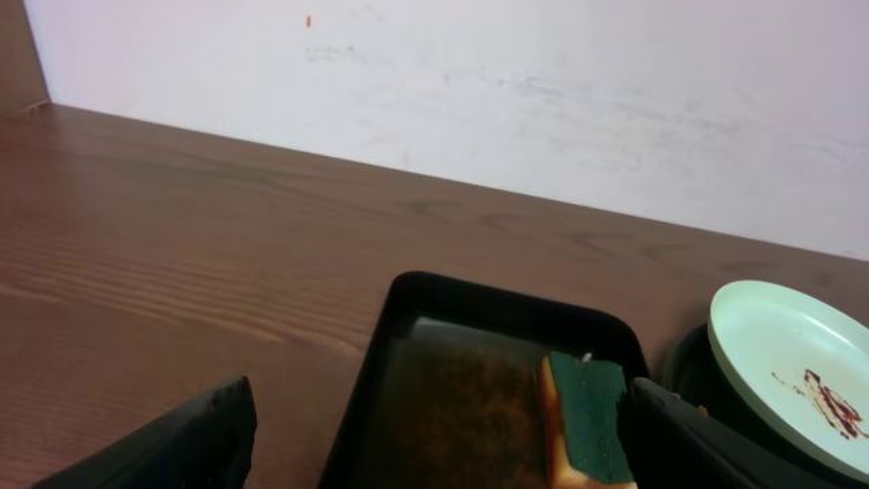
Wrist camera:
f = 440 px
Operator: Are the gripper fingertips closer than 10 cm to the sponge at <587, 420>? Write 1 for yes and 0 for no.
Robot: 0
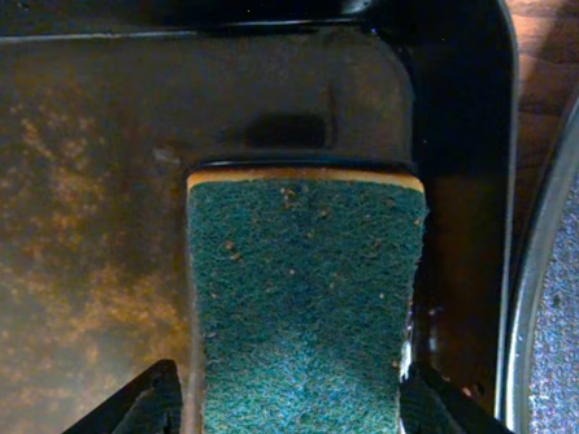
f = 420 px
Operator: Are the gripper fingertips closer than 10 cm to the rectangular black tray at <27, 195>? Write 1 for yes and 0 for no.
Robot: 1
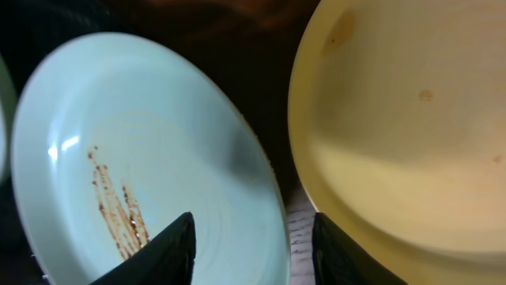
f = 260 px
Operator: Are the gripper fingertips closer than 4 cm to the yellow plate at <409, 118>? Write 1 for yes and 0 for no.
Robot: 0
